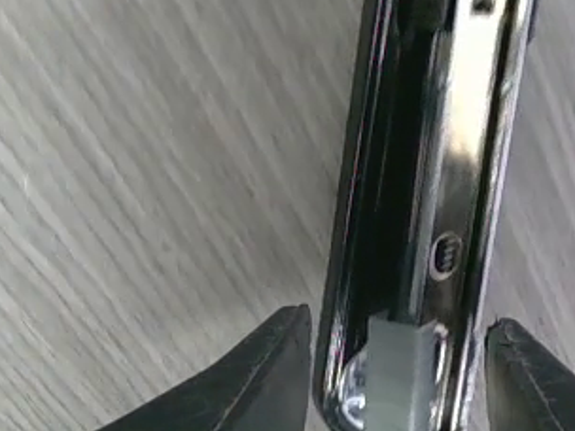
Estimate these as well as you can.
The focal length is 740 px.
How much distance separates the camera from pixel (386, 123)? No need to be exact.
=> around 16 cm
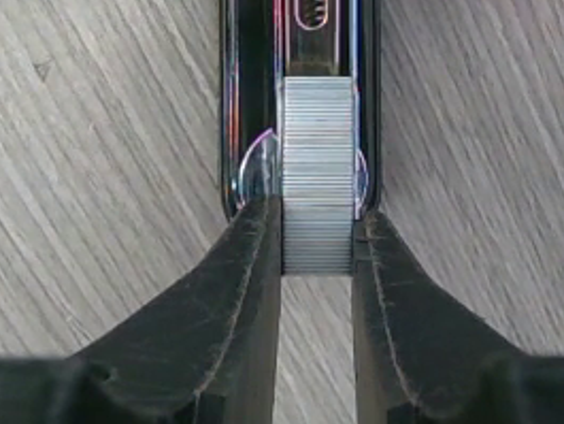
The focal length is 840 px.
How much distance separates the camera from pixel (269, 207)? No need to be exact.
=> around 14 cm
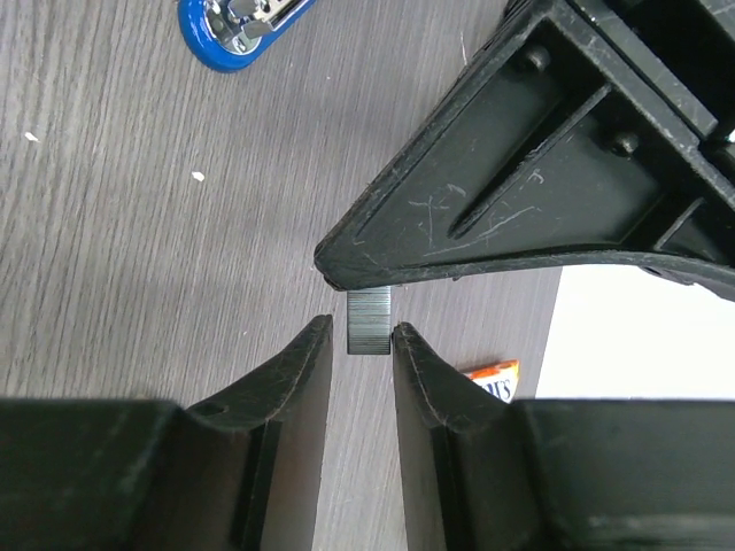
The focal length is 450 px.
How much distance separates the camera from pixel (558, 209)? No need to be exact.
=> around 12 cm
